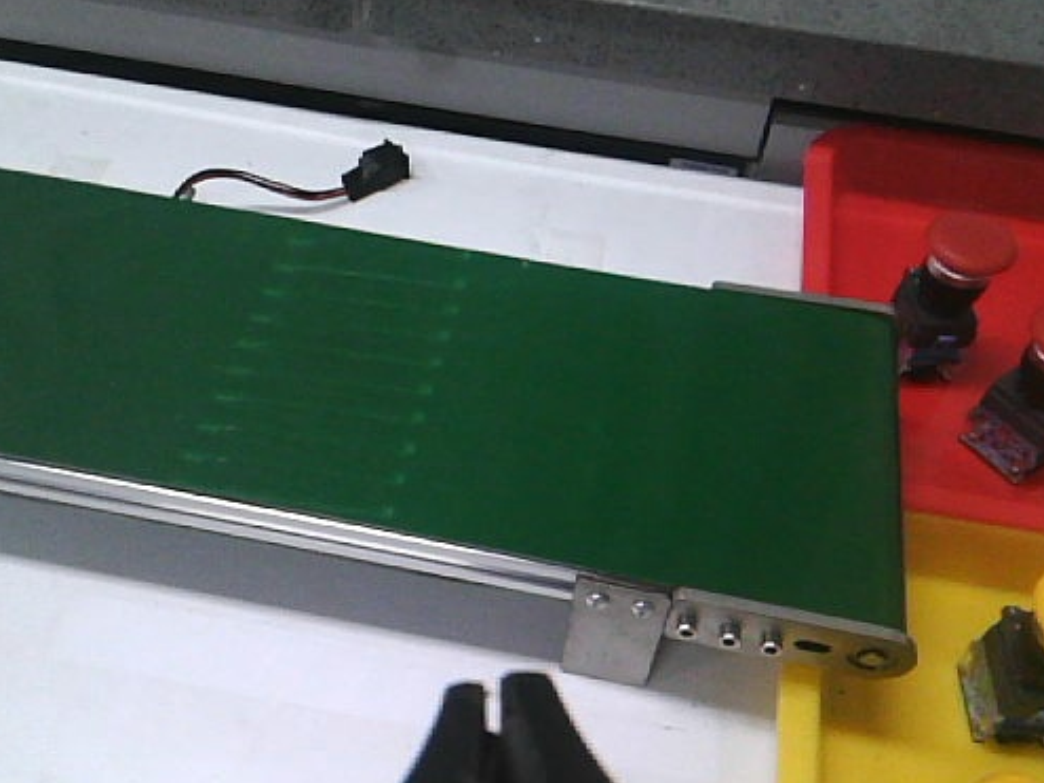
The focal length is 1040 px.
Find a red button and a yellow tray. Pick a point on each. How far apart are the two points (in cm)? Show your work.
Red button: at (975, 245), depth ≈ 44.5 cm
Yellow tray: at (882, 758), depth ≈ 38.9 cm
Offset across the image ≈ 21.2 cm
Depth offset = 44.5 - 38.9 = 5.6 cm
Distance = sqrt(offset across the image^2 + depth offset^2) = sqrt(21.2^2 + 5.6^2) = 21.9 cm
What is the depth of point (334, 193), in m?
0.568
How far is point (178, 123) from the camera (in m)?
0.607
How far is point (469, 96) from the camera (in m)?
0.599
